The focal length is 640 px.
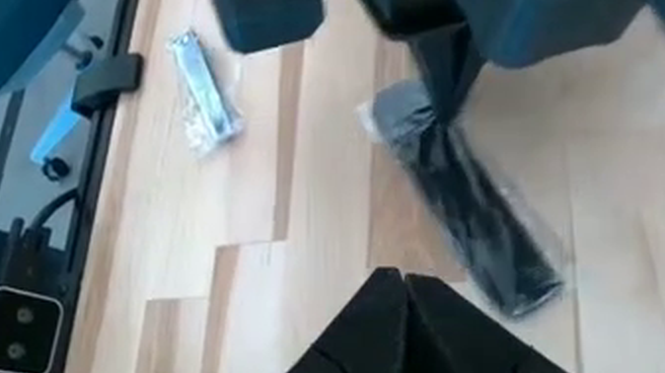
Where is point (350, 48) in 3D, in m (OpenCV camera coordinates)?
(0.009, -0.072, 0.336)

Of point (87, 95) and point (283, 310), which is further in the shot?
point (87, 95)

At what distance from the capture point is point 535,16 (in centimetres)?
17.5

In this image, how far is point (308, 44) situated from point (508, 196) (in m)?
0.147

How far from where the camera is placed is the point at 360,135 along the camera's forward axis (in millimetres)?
314

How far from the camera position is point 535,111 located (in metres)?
0.273

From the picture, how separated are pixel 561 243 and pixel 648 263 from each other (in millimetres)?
32

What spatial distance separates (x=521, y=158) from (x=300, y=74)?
13.4 cm

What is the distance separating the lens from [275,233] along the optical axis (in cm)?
31.9

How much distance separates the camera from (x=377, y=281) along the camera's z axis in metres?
0.097

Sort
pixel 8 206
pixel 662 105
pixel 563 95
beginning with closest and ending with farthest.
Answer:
1. pixel 662 105
2. pixel 563 95
3. pixel 8 206

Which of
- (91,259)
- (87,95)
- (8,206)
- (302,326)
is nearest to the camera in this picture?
(302,326)

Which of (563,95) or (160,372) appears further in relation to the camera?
(160,372)

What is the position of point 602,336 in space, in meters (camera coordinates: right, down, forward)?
(0.098, 0.054, 0.230)

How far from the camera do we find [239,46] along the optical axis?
21.3cm

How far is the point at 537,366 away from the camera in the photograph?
69mm

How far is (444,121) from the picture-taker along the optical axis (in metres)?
0.288

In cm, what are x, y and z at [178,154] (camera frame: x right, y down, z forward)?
(-8.9, -1.8, 37.3)

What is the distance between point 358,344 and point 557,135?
21.3cm

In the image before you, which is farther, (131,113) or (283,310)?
(131,113)

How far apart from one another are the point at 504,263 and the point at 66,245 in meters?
0.268

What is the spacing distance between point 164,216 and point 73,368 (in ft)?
0.319

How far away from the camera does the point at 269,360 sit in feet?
0.971
